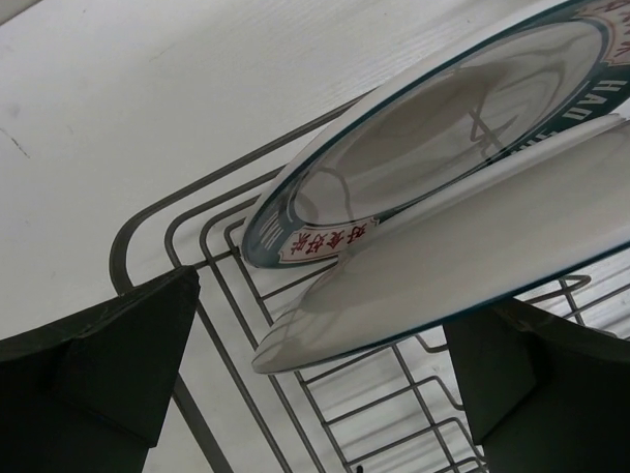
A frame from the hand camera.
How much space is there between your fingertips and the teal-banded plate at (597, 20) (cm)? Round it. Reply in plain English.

The distance from the fingertips to the teal-banded plate at (597, 20) is 12 cm.

